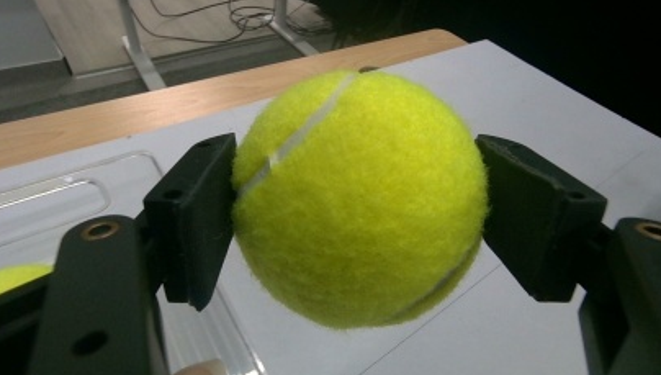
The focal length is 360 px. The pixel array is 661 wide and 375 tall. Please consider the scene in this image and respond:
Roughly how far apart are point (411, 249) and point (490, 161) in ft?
0.13

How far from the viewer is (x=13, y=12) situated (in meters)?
1.45

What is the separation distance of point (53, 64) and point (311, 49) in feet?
3.96

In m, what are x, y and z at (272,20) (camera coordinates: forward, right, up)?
(2.158, -0.352, 1.013)

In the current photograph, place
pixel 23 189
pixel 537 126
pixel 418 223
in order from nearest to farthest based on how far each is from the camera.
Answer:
1. pixel 418 223
2. pixel 23 189
3. pixel 537 126

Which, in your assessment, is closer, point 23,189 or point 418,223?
point 418,223

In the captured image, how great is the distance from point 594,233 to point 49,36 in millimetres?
2010

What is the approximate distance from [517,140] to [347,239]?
432mm

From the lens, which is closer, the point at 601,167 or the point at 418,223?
the point at 418,223

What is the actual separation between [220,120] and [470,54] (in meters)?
0.43

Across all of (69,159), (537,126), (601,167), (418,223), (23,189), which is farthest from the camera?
(537,126)

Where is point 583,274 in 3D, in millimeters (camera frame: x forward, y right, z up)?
(78, 56, -19)

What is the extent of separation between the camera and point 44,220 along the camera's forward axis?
0.906ft

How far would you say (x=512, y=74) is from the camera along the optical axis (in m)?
0.56

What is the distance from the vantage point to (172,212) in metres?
0.07

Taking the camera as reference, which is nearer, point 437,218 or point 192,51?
point 437,218

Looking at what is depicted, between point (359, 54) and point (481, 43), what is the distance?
0.760ft

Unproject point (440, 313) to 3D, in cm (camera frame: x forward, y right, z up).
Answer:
(26.6, 8.3, -9.5)

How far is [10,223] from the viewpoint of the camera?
27.2 centimetres

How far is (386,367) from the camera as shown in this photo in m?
0.23

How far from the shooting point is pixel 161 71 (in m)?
1.69

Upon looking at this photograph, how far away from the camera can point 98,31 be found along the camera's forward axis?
1.84m

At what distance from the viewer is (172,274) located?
8.0 cm
